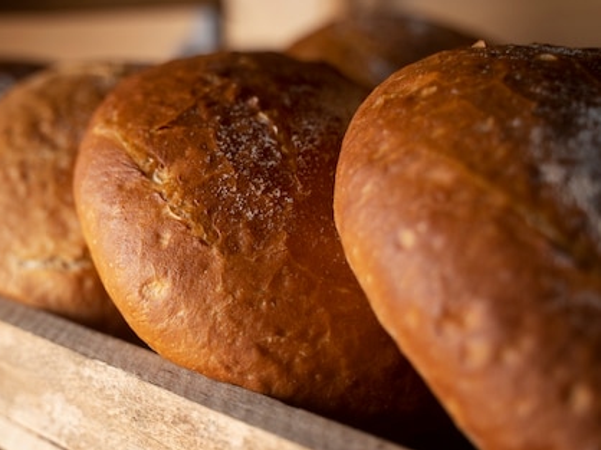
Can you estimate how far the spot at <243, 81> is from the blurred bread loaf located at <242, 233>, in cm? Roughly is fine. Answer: The distance is about 9 centimeters.
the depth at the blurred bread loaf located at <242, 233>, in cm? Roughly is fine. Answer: The blurred bread loaf located at <242, 233> sits about 54 centimeters away.
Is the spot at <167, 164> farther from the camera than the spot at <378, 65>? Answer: Nope.
